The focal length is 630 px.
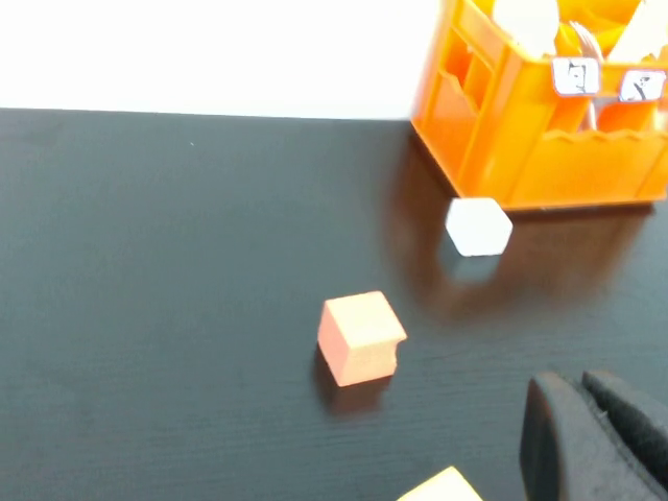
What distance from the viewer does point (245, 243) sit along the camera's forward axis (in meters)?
0.457

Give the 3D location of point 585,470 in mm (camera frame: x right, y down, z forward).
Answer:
(32, 26, 79)

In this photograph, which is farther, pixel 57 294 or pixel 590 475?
pixel 57 294

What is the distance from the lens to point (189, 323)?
0.393 m

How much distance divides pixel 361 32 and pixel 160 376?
356mm

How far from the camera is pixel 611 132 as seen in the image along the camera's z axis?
1.707 feet

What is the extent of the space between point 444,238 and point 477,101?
0.390 feet

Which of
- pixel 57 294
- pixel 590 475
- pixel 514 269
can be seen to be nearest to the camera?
pixel 590 475

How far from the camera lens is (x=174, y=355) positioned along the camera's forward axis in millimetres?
373

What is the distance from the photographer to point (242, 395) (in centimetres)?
36.0

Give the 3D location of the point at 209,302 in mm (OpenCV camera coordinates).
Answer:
(-79, 28, 409)

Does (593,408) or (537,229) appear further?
(537,229)

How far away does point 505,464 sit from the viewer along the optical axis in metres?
0.353

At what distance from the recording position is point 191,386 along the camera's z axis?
0.359 meters

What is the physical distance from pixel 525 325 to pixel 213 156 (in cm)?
28.5

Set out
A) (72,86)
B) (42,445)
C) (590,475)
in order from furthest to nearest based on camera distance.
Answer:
(72,86) > (42,445) > (590,475)

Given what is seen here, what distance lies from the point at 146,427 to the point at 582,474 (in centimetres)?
29.5

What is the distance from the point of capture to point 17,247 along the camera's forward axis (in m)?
0.419

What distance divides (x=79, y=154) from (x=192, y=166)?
0.287 ft

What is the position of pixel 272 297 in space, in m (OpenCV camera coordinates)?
(-0.038, 0.026, 0.420)

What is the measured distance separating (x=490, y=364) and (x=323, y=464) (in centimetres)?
13.5

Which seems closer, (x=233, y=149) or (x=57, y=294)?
(x=57, y=294)

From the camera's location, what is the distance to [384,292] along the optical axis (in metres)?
0.441
